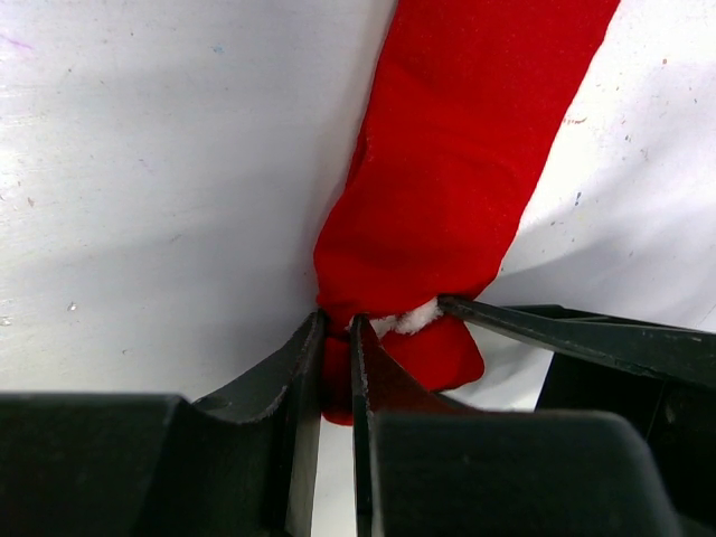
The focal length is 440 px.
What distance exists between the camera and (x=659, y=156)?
0.209 m

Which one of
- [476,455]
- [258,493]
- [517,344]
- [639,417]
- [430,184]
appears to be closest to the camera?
[476,455]

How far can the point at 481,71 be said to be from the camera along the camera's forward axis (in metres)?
0.136

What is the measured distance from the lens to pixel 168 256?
0.380ft

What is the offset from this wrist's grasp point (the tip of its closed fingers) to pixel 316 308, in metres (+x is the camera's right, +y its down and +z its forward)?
(-0.008, -0.005, 0.000)

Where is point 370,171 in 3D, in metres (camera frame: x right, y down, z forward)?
(0.004, -0.030, 0.132)

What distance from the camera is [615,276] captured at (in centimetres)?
24.4

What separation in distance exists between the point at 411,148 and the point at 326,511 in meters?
0.176

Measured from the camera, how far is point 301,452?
0.091 meters

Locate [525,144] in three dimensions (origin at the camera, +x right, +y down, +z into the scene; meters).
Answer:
(0.062, -0.046, 0.159)

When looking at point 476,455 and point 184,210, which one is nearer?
point 476,455

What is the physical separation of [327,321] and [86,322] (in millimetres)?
71

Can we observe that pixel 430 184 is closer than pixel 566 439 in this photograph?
No

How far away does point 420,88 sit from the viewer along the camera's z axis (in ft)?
0.424

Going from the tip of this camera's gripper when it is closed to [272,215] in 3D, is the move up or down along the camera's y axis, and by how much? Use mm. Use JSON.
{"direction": "up", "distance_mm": 34}

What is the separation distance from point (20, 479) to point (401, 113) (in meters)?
0.123

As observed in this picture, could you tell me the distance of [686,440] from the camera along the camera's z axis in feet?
0.493

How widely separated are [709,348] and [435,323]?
0.297 ft

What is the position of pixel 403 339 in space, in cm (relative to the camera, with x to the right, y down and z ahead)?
(1.8, 2.6, 16.7)

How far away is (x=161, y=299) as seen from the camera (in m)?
0.121

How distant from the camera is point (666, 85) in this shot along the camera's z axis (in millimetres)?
185

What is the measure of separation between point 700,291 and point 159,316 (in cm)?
36.6

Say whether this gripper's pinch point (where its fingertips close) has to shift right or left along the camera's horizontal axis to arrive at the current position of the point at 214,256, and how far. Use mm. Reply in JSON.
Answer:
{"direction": "left", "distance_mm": 34}

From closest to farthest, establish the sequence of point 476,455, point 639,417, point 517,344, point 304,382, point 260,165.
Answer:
point 476,455, point 304,382, point 260,165, point 639,417, point 517,344

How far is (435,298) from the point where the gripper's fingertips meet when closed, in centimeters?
4.4

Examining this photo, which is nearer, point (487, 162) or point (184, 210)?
point (184, 210)

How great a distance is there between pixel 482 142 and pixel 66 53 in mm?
119
